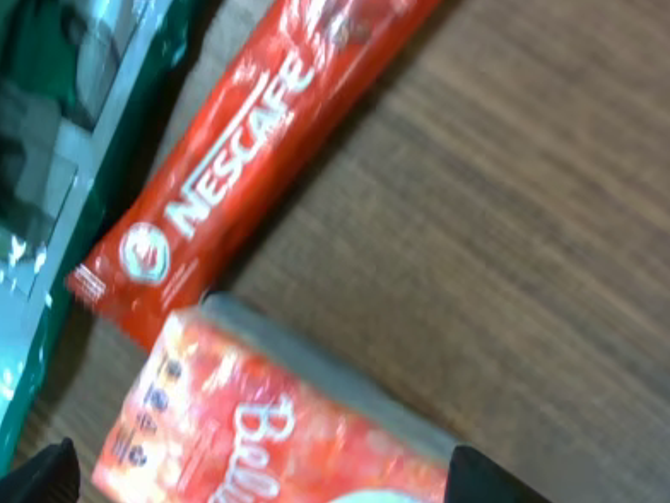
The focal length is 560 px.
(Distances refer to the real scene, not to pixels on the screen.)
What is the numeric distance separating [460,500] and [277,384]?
41mm

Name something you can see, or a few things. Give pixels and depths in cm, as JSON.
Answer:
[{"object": "worktop", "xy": [609, 187], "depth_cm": 12.2}, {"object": "red nescafe stick", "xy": [267, 134], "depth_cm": 12.3}]

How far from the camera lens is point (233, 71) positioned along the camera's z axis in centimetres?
12.5

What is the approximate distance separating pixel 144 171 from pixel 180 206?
0.021 metres

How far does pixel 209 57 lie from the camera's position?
13.5cm

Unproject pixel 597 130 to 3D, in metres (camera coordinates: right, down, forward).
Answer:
(0.053, -0.024, 0.121)

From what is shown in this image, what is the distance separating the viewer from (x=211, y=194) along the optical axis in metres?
0.127

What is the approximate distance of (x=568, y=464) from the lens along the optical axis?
129mm

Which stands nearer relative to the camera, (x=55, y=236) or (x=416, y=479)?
(x=416, y=479)

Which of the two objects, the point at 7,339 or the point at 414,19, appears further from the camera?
the point at 7,339

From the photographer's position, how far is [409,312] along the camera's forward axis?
0.132 m

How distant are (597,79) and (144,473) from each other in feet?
0.418

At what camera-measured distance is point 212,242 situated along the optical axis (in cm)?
12.8

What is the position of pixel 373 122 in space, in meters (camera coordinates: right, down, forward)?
(0.008, -0.029, 0.129)

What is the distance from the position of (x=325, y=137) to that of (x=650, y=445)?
96 mm

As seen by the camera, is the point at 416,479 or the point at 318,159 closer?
the point at 416,479

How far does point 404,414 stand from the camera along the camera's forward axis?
12.8 cm

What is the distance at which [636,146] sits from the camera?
0.120 metres
